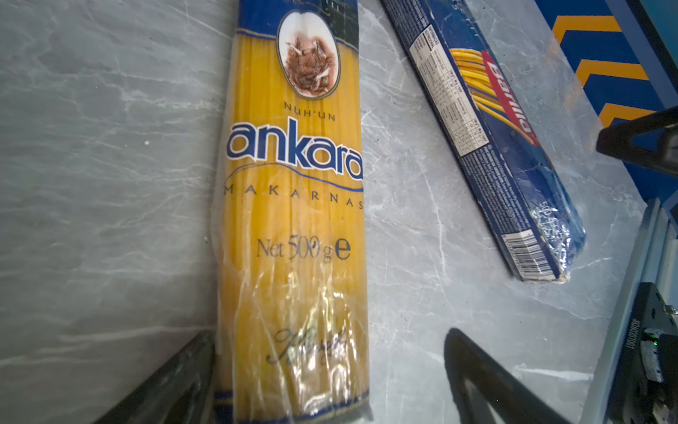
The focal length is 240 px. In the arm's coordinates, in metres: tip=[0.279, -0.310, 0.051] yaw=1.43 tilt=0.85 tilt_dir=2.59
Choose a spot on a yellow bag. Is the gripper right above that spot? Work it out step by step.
Yellow bag: pixel (288, 212)
Going straight down, the gripper lands at: (322, 342)
Offset right in the picture ≈ -0.017 m
Offset up in the picture ≈ 0.051 m
Picture right, in the arm's axes = (cos(yaw), sin(yaw)) = (cos(1.43), sin(1.43)) = (0.140, 0.990)
Picture up, in the arm's axes = (-sin(yaw), cos(yaw)) = (-0.990, 0.140)
Move = offset right × picture right + offset up × picture up = -0.017 × (0.140, 0.990) + 0.051 × (-0.990, 0.140) = (-0.053, -0.010) m
Target = tip + move = (0.279, -0.310) + (-0.053, -0.010) = (0.226, -0.320) m
Distance to move = √((-0.053)² + (-0.010)²) = 0.054 m
Lined up (within 0.02 m)? 0.054 ≥ 0.02, so no
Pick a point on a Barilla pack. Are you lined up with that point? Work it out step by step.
Barilla pack: pixel (519, 190)
Going straight down, the gripper lands at: (322, 342)
Offset right in the picture ≈ 0.158 m
Offset up in the picture ≈ 0.083 m
Picture right, in the arm's axes = (cos(yaw), sin(yaw)) = (cos(1.43), sin(1.43)) = (0.140, 0.990)
Picture up, in the arm's axes = (-sin(yaw), cos(yaw)) = (-0.990, 0.140)
Move = offset right × picture right + offset up × picture up = 0.158 × (0.140, 0.990) + 0.083 × (-0.990, 0.140) = (-0.060, 0.168) m
Target = tip + move = (0.279, -0.310) + (-0.060, 0.168) = (0.219, -0.142) m
Distance to move = √((-0.060)² + 0.168²) = 0.178 m
Lined up (within 0.02 m)? 0.178 ≥ 0.02, so no
